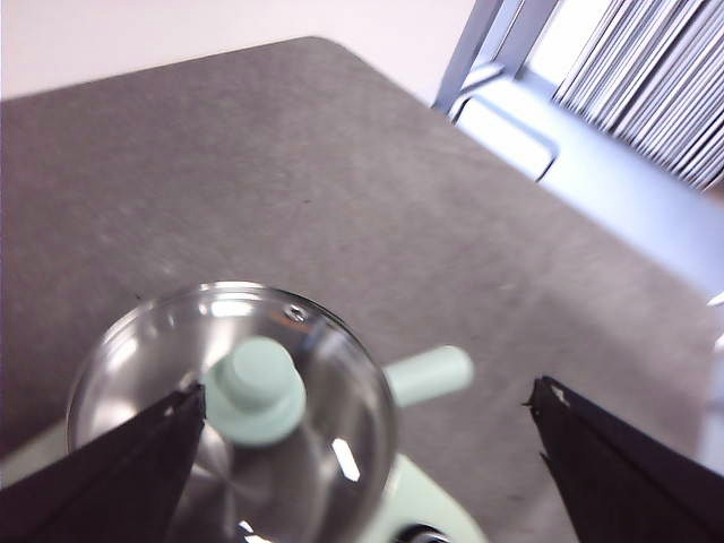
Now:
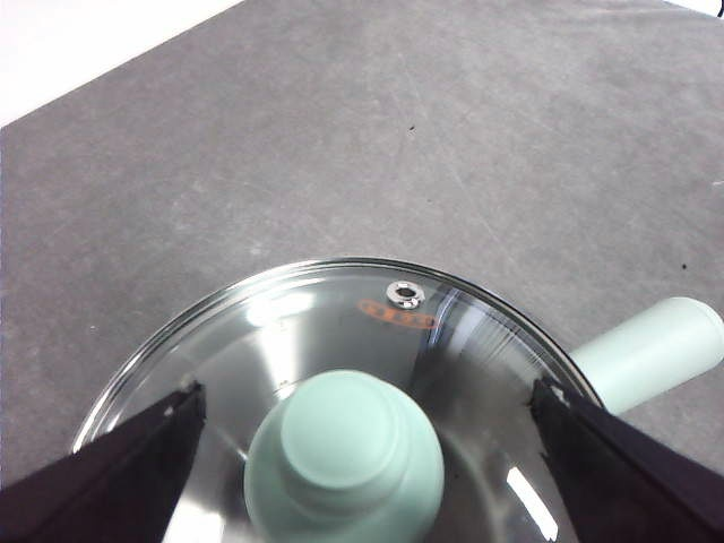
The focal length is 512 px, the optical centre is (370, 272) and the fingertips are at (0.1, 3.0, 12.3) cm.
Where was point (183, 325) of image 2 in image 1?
[162, 306]
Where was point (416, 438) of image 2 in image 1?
[296, 382]
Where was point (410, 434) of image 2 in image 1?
[294, 379]
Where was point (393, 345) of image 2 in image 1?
[285, 339]
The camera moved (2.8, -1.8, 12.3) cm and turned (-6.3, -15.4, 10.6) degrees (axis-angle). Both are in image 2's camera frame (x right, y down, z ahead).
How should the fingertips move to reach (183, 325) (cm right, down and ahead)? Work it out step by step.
Same point in image 1: (162, 306)
Lens distortion: small
With the camera's turn undone = (162, 306) rotated by (6.3, 15.4, -10.6) degrees = (314, 272)
Shift in x = 314 − 183 = 131 px
Pixels from centre = 314 − 370 = -56 px
Depth = (focal length × move right − pixels from centre × move ahead) ÷ shift = (512 × 2.8 − (-56) × 12.3) ÷ 131 = (1433.6 − (-688.8)) ÷ 131 = 2122.4 ÷ 131 = 16.2 cm
Right of the camera = (x − centre x) × depth ÷ focal length = (183 − 370) × 16.2 ÷ 512 = -5.9 cm
Down from the camera = (y − centre y) × depth ÷ focal length = (325 − 272) × 16.2 ÷ 512 = 1.7 cm
From the fingertips = (right, down, depth) − fingertips = (-5.9, 1.7, 16.2) − (0.1, 3.0, 12.3) = (-6.0, -1.3, 3.9) cm
Between the fingers? no
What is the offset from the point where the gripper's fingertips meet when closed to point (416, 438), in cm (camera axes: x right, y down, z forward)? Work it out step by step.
Same point in image 1: (296, 382)
Lens distortion: small
With the camera's turn undone = (296, 382) rotated by (6.3, 15.4, -10.6) degrees = (450, 323)
Shift in y = 323 − 438 = -115 px
Pixels from centre = 323 − 272 = 51 px
Depth = (focal length × move down − pixels from centre × move ahead) ÷ shift = (512 × (-1.8) − 51 × 12.3) ÷ (-115) = (-921.6 − 627.3) ÷ (-115) = -1548.9 ÷ (-115) = 13.5 cm
Right of the camera = (x − centre x) × depth ÷ focal length = (416 − 370) × 13.5 ÷ 512 = 1.2 cm
Down from the camera = (y − centre y) × depth ÷ focal length = (438 − 272) × 13.5 ÷ 512 = 4.4 cm
From the fingertips = (right, down, depth) − fingertips = (1.2, 4.4, 13.5) − (0.1, 3.0, 12.3) = (1.1, 1.4, 1.2) cm
Between the fingers? maybe
